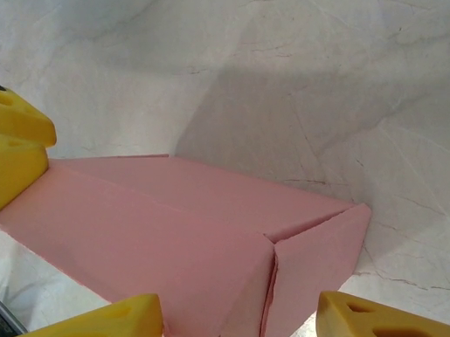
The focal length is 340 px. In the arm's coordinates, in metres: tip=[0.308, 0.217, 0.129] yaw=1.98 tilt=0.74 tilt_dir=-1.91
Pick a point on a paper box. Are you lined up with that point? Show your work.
Paper box: pixel (150, 235)
Where the gripper would land if it went straight down: (266, 296)
Error right in the picture ≈ -0.045 m
Error up in the picture ≈ 0.017 m
Picture right, in the arm's axes = (cos(yaw), sin(yaw)) = (cos(1.98), sin(1.98)) = (-0.398, 0.917)
Picture up, in the arm's axes = (-sin(yaw), cos(yaw)) = (-0.917, -0.398)
Move = error right · picture right + error up · picture up = -0.045 · (-0.398, 0.917) + 0.017 · (-0.917, -0.398) = (0.002, -0.048) m
Goal = tip + move = (0.308, 0.217) + (0.002, -0.048) = (0.310, 0.169) m
Distance to move = √(0.002² + (-0.048)²) = 0.048 m
Lined up (within 0.02 m)? 0.048 ≥ 0.02, so no
